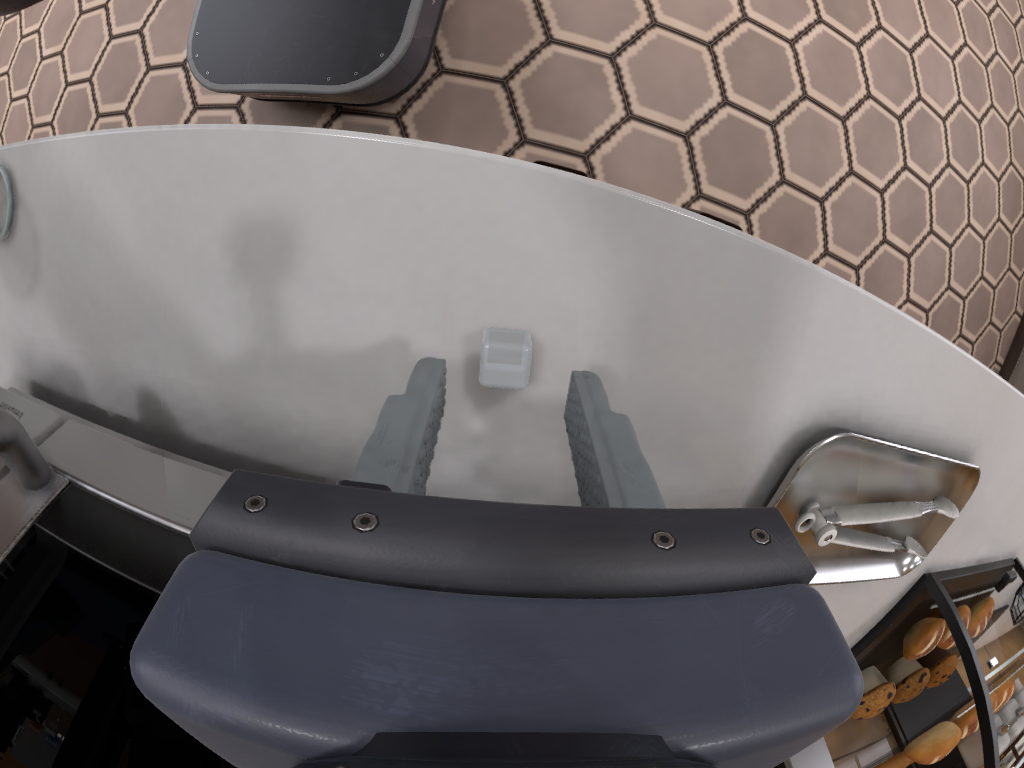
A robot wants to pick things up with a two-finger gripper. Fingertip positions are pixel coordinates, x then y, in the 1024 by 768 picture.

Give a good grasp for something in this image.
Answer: [[873, 454], [887, 414]]

